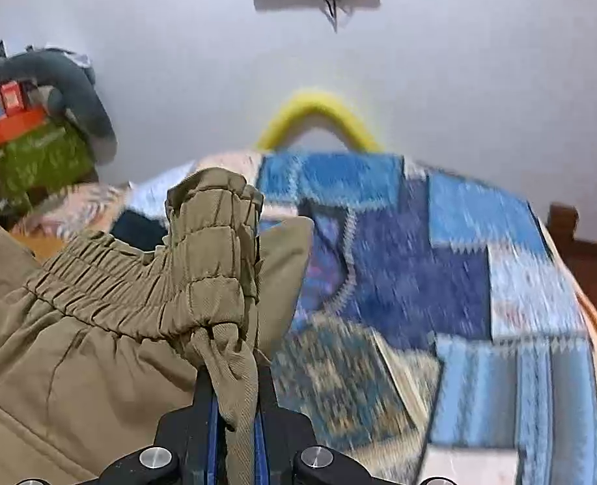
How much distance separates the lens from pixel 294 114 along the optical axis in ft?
4.552

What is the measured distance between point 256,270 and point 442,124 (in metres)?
1.351

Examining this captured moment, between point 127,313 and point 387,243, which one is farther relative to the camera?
point 387,243

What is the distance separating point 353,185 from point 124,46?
1210 millimetres

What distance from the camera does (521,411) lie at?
32.5cm

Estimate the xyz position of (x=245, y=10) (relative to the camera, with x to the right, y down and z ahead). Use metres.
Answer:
(-0.148, -0.801, 1.215)

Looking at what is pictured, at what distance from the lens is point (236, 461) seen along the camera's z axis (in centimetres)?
9.5

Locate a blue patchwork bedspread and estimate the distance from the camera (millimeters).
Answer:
[467,306], 461 millimeters

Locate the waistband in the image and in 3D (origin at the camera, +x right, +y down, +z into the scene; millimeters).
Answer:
(174, 274), at (-44, 11, 137)

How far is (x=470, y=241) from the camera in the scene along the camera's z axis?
520 millimetres

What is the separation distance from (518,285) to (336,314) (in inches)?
9.23

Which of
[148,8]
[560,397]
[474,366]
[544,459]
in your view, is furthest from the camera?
[148,8]

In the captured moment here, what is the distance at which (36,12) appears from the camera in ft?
4.177

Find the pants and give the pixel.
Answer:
[31,371]

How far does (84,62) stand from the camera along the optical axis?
53.43 inches

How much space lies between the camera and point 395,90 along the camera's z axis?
1281 mm

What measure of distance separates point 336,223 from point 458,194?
0.708 ft

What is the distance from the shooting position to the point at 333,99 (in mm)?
1344

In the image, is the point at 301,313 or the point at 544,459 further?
the point at 301,313

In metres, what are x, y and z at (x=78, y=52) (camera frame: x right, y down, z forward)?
(-0.874, -0.831, 1.372)
